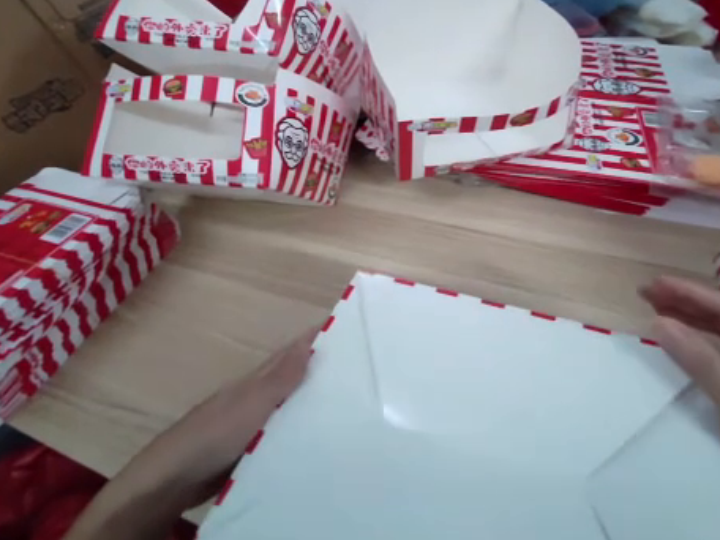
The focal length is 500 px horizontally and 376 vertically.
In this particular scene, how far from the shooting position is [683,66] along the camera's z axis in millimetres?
645

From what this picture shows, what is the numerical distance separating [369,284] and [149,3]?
0.47 metres

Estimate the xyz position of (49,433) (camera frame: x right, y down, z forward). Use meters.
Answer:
(-0.261, 0.173, 0.483)

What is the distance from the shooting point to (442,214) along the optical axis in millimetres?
573

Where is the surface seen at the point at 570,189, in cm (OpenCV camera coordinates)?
(23.8, -12.0, 55.6)

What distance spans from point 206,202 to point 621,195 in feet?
1.64

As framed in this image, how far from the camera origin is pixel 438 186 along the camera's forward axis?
60.5 centimetres

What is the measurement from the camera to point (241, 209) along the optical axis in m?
0.63

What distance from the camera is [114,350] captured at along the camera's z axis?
51.9 cm

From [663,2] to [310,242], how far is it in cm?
74.7

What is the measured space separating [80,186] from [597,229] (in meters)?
0.55

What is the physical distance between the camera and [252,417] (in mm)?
304

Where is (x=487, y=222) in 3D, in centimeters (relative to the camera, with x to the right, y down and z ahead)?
(14.1, -7.1, 55.8)

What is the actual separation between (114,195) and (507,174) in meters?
0.43

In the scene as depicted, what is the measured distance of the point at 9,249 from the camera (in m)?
0.45

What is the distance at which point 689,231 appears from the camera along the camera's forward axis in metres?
0.53

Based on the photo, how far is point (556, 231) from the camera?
0.54m
